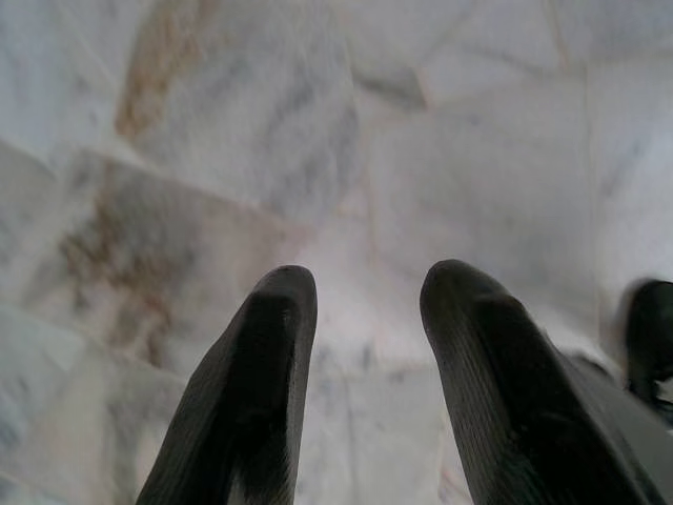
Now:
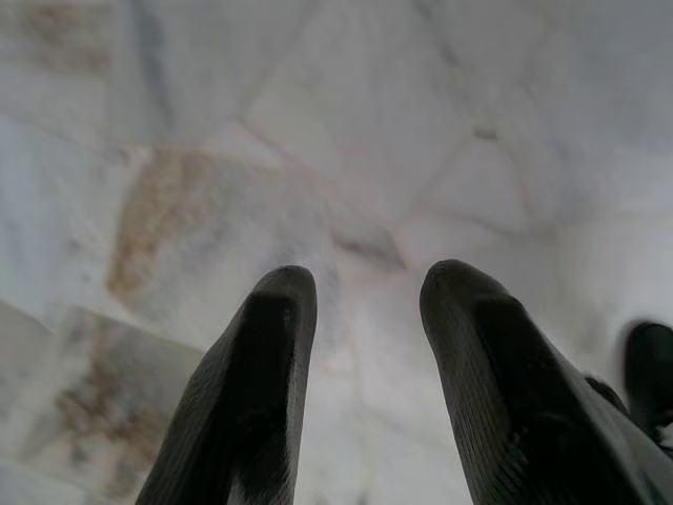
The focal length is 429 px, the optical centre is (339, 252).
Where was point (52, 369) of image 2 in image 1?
[55, 214]
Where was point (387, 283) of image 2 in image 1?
[406, 123]
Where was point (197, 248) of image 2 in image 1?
[211, 85]
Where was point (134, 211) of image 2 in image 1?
[146, 49]
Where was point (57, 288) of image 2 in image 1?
[62, 130]
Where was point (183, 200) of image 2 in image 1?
[199, 35]
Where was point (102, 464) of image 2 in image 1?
[104, 311]
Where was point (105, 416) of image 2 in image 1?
[109, 262]
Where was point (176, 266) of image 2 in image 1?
[188, 105]
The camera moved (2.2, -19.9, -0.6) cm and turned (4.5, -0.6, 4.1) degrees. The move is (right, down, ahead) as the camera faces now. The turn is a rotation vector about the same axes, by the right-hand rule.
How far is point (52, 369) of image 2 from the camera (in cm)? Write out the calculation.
Match in image 1: (55, 214)
Lens distortion: small
Without the rotation = (55, 214) rotated by (-4.5, 0.6, -4.1) degrees = (61, 268)
Parallax in y = 268 − 369 = -101 px
Pixels from centre = 268 − 252 = 16 px
Depth = (focal length × move down − pixels from centre × move ahead) ÷ parallax = (429 × (-19.9) − 16 × (-0.6)) ÷ (-101) = (-8537.1 − (-9.6)) ÷ (-101) = -8527.5 ÷ (-101) = 84.4 cm
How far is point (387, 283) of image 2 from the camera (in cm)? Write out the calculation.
Match in image 1: (406, 123)
Lens distortion: small
Without the rotation = (406, 123) rotated by (-4.5, 0.6, -4.1) degrees = (401, 154)
Parallax in y = 154 − 283 = -129 px
Pixels from centre = 154 − 252 = -98 px
Depth = (focal length × move down − pixels from centre × move ahead) ÷ parallax = (429 × (-19.9) − (-98) × (-0.6)) ÷ (-129) = (-8537.1 − 58.8) ÷ (-129) = -8595.9 ÷ (-129) = 66.6 cm
